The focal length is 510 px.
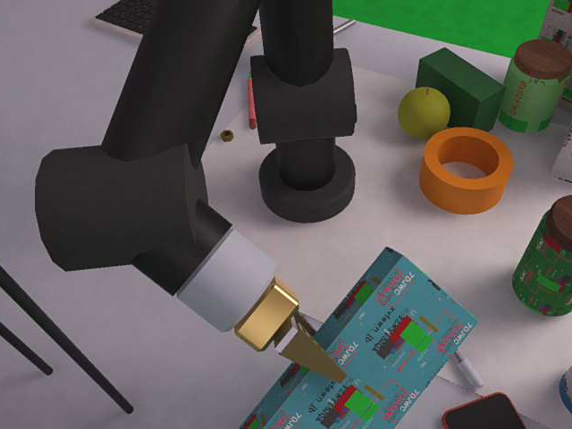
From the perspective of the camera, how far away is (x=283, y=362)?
533 millimetres

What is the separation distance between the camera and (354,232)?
627mm

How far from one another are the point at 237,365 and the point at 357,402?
6.63 inches

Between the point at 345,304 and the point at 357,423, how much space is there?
0.095m

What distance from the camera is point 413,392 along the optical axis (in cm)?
41.4

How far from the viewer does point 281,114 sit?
52.2 centimetres

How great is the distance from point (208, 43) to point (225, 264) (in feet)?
0.528

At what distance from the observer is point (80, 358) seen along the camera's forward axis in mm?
412

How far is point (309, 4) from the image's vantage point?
1.520 ft

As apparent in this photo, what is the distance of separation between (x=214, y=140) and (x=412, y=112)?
0.928ft

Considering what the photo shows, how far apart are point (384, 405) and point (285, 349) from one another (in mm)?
105

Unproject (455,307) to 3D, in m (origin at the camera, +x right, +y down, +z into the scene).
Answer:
(0.138, 0.076, 0.410)

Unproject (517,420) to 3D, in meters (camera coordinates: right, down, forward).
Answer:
(0.217, 0.193, 0.468)

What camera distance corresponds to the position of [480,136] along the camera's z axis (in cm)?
64.9

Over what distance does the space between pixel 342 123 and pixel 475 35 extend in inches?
65.61

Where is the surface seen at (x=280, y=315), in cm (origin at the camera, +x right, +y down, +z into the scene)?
(-0.4, 7.7, 38.7)

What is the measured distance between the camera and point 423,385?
0.414 meters

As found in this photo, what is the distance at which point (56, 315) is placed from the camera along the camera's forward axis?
58.9cm
